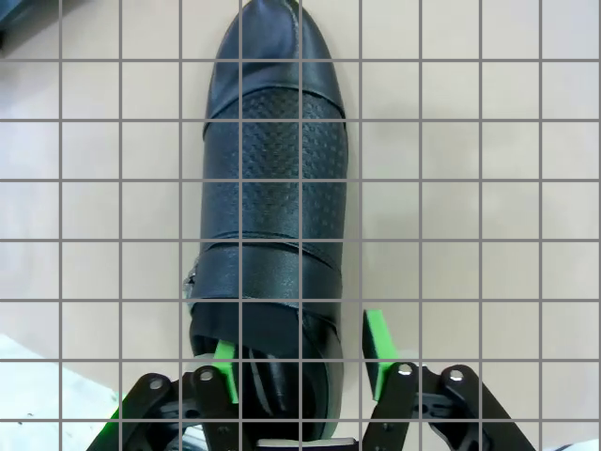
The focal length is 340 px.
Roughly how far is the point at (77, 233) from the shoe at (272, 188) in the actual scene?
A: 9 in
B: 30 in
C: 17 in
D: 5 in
A

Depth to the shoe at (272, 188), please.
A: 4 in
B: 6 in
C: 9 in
B

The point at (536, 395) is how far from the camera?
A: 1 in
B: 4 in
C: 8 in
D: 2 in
C

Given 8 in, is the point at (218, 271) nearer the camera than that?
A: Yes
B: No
A

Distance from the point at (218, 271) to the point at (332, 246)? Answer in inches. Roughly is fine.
2 in

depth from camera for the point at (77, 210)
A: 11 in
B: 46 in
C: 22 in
A

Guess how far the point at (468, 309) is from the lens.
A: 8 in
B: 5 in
A

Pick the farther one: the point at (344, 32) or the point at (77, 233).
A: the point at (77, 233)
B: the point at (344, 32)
A

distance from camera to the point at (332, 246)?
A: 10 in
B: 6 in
B

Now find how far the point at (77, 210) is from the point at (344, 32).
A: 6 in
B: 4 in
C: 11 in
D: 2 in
C

